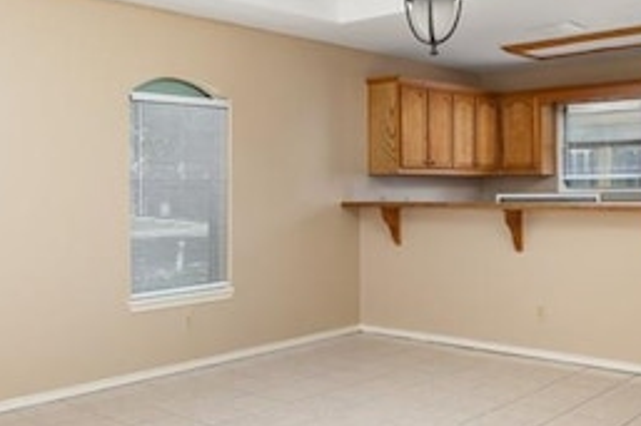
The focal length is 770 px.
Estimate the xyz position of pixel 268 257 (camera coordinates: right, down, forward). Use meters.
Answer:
(-0.43, 0.35, 6.02)

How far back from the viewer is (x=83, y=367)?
473 centimetres

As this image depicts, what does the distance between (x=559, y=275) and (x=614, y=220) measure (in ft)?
1.80

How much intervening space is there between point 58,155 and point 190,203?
117 cm

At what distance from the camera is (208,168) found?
18.4ft

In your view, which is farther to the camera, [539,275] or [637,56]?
[637,56]

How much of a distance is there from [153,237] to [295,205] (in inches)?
55.8

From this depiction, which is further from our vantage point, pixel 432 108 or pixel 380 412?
pixel 432 108

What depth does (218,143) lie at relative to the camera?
18.6 feet

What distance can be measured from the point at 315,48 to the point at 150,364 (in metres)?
2.93

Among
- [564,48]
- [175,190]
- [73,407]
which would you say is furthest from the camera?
[564,48]

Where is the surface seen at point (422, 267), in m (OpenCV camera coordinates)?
(0.81, 0.45, 6.53)

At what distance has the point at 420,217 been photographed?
6.54m

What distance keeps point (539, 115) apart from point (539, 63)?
53 centimetres

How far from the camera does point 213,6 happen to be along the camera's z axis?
514cm

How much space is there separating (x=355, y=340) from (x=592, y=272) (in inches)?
75.6

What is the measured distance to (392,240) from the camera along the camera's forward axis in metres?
6.72

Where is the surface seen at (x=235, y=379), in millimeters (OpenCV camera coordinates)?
(-581, 1110, 5165)

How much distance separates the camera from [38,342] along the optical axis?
176 inches

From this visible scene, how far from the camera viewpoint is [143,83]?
200 inches

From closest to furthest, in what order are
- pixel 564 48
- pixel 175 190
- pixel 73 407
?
pixel 73 407 → pixel 175 190 → pixel 564 48

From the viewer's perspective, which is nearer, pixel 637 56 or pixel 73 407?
pixel 73 407

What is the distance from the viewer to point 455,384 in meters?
5.09
